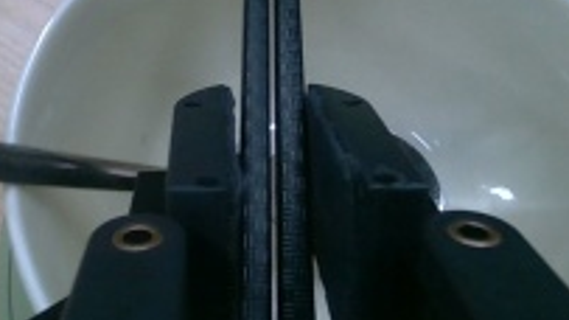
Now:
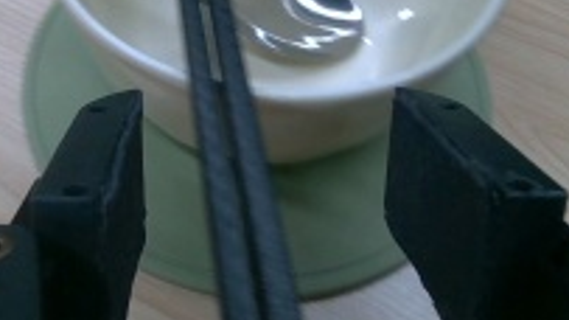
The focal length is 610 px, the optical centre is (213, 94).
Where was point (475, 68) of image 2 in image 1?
out of view
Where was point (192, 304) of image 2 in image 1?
out of view
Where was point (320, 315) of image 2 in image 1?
out of view
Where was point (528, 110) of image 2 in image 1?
out of view
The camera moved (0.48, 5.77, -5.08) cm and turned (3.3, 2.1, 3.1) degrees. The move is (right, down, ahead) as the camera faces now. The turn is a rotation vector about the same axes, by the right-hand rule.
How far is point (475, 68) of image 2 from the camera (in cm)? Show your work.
Match in image 1: out of view, so can't triangulate
Depth by eye ~ 21.6 cm
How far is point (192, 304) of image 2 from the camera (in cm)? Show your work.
Match in image 1: out of view, so can't triangulate
Depth by eye ~ 17.0 cm
